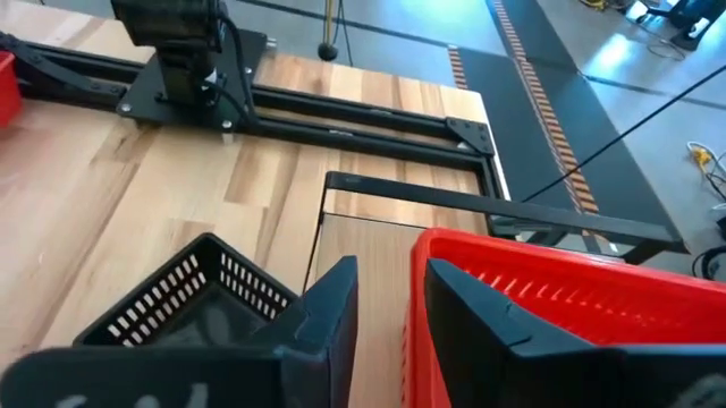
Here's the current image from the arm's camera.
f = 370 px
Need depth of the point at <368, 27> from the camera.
Approximately 2.432m.
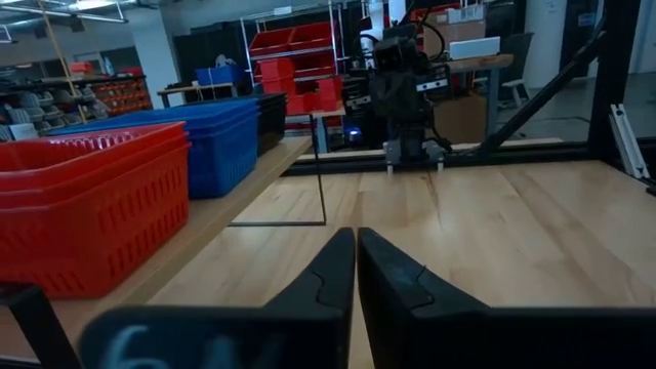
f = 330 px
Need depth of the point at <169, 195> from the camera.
Approximately 0.223m.
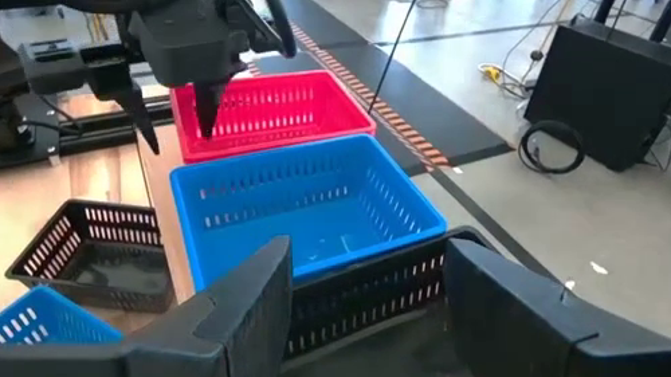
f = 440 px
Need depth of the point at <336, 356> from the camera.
Approximately 0.255m.
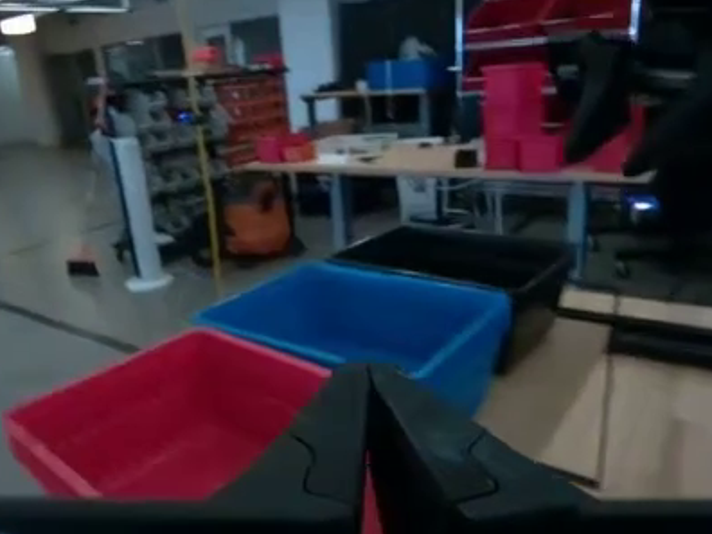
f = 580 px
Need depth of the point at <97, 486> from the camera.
Approximately 0.273m.
